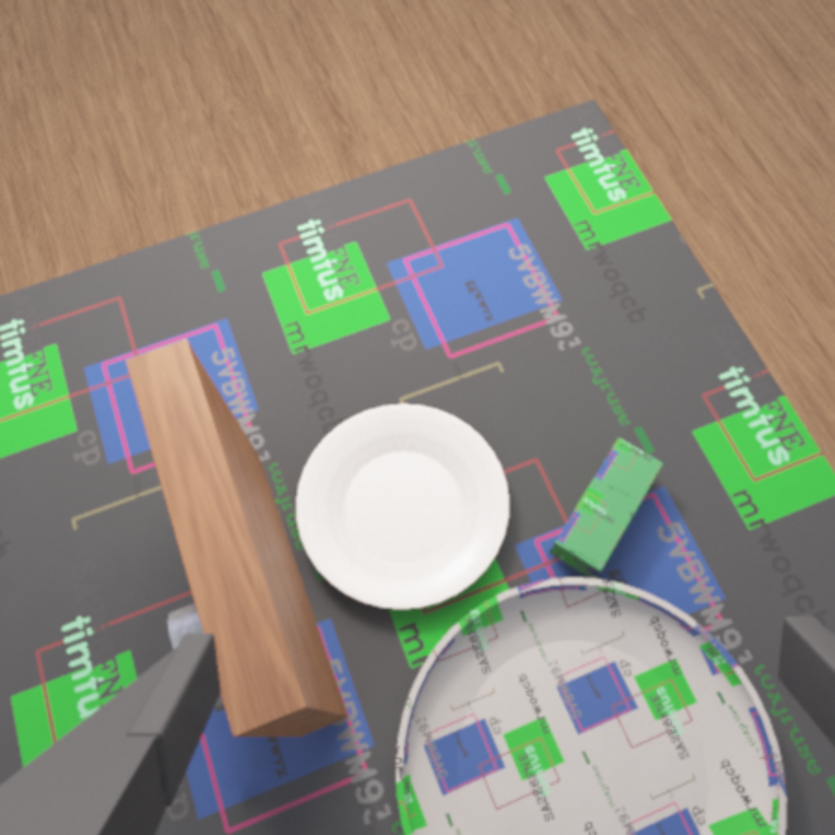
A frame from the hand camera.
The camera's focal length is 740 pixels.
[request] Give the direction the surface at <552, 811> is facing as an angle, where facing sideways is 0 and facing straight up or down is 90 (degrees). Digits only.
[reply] 90
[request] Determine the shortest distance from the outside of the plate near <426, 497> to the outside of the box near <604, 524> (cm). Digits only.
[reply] 3
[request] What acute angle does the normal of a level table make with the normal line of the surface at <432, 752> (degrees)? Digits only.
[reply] 22
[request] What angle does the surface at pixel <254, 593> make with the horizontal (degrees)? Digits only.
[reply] 0
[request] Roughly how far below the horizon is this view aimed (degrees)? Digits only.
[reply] 66
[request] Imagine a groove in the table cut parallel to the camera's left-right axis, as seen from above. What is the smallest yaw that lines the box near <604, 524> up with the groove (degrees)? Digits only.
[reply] 56
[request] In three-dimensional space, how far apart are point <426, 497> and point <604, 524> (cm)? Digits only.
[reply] 13
